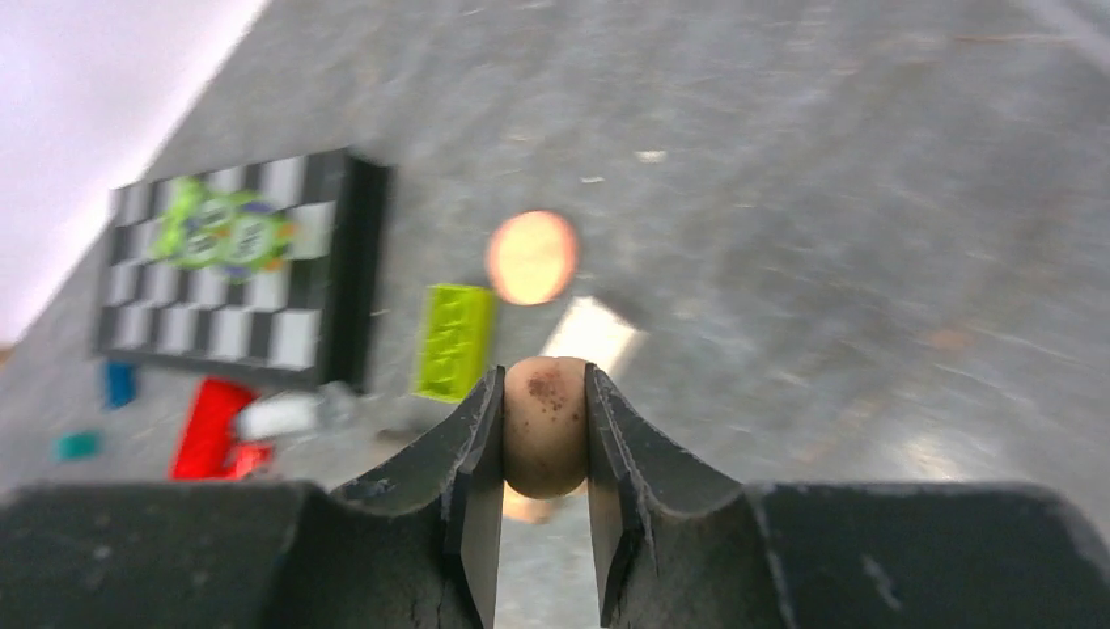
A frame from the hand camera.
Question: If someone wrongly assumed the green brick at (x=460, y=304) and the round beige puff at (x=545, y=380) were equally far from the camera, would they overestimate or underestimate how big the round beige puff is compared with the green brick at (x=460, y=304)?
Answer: overestimate

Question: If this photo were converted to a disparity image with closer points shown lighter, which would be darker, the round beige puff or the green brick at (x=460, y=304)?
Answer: the green brick

